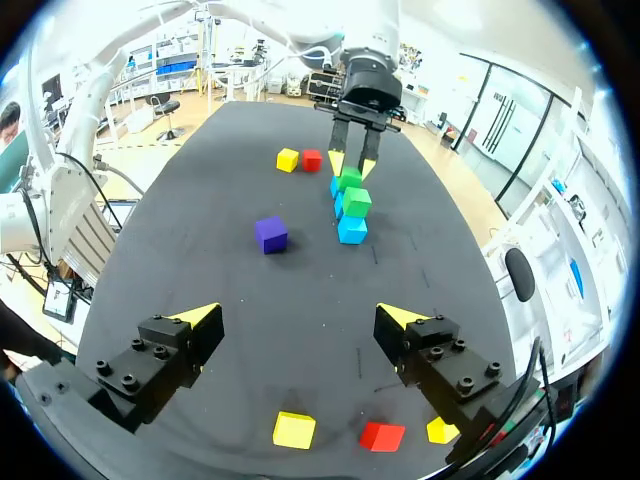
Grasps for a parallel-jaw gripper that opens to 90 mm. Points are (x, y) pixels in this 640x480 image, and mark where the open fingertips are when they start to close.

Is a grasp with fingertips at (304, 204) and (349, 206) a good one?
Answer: No

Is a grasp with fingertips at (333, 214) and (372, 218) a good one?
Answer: Yes

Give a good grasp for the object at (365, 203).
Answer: [[335, 214], [370, 218]]

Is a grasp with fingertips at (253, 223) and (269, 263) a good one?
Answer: Yes

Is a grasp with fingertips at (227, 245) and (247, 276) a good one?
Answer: No

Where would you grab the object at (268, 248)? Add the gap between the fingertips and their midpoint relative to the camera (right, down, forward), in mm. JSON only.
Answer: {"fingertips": [[250, 245], [289, 233]], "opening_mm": 54, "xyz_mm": [-45, 9, 267]}

